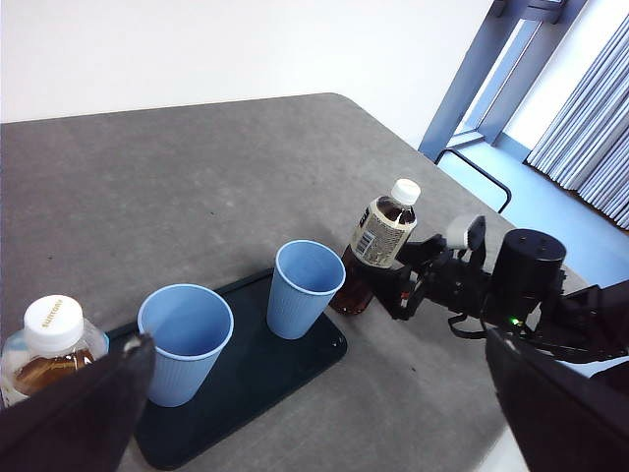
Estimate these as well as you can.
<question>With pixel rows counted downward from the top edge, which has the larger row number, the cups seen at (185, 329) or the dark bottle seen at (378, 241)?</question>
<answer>The cups</answer>
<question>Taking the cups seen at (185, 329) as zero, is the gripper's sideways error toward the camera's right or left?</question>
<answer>Right</answer>
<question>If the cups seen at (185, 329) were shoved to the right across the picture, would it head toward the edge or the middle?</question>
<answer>The middle</answer>
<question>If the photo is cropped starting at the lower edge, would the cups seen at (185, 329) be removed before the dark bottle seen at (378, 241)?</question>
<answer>Yes</answer>
